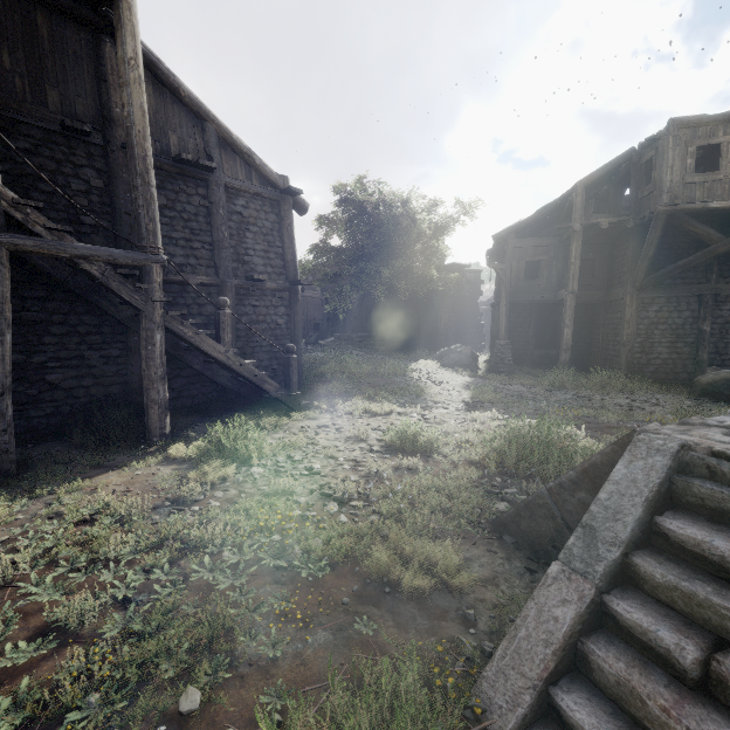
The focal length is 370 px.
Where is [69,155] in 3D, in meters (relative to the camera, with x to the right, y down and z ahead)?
(-6.46, -4.59, 8.15)

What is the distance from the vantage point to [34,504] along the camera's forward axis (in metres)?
5.09

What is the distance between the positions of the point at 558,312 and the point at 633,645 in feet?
69.2

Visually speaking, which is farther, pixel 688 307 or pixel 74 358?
pixel 688 307

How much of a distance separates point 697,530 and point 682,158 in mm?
16138

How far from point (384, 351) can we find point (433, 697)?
22897 millimetres

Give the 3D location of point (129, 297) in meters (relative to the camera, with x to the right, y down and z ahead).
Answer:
(-4.54, -1.30, 7.21)

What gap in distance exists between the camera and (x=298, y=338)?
12826 millimetres

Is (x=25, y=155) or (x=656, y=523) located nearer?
(x=656, y=523)

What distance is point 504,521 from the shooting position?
441 cm

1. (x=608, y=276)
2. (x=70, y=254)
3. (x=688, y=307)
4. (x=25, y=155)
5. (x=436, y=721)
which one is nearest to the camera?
(x=436, y=721)

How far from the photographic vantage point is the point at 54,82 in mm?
7902

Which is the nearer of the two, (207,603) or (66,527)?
(207,603)

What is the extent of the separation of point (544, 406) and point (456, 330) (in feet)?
68.2

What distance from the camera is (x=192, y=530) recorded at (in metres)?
4.09

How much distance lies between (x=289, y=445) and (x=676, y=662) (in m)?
6.14

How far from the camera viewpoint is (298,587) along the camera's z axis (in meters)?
3.48

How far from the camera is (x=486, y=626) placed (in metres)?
3.07

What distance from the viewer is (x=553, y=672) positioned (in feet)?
7.65

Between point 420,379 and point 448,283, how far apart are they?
558 inches

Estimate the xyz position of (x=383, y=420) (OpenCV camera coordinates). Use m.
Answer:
(0.46, 1.42, 9.57)

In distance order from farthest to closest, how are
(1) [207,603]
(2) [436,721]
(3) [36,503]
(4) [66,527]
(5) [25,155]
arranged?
(5) [25,155]
(3) [36,503]
(4) [66,527]
(1) [207,603]
(2) [436,721]

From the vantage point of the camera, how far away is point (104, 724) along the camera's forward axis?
2.32m
